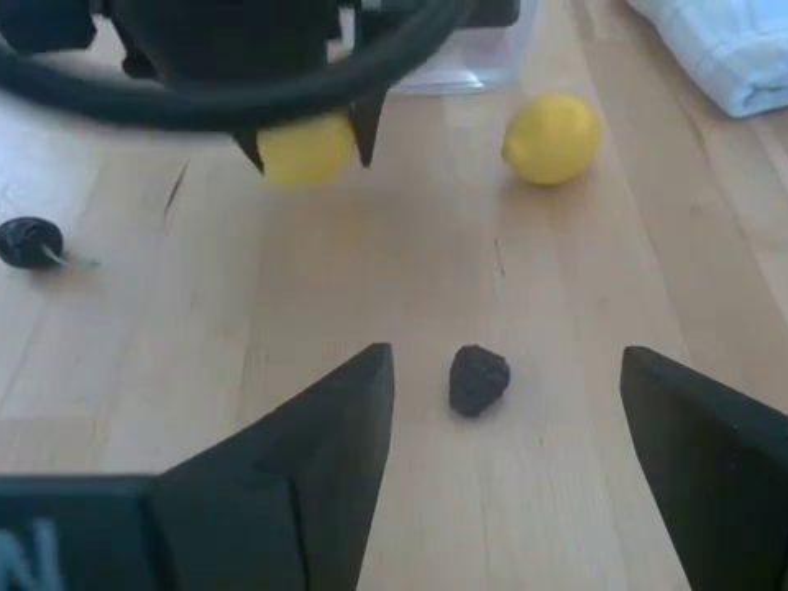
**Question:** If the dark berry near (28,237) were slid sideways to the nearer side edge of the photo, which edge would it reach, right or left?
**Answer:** left

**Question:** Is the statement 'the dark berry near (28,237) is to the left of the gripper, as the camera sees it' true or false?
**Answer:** true

